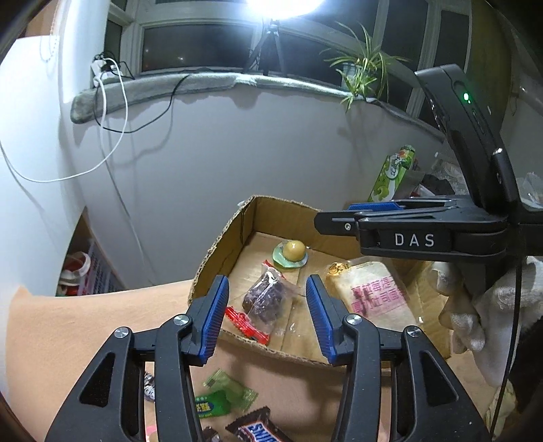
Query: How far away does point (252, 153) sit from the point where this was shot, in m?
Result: 0.561 m
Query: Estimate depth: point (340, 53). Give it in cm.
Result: 50.4 cm
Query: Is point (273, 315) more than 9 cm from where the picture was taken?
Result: yes
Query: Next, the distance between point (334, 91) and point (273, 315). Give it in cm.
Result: 60.3 cm
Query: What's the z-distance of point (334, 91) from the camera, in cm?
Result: 49.9 cm
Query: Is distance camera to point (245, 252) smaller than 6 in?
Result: no
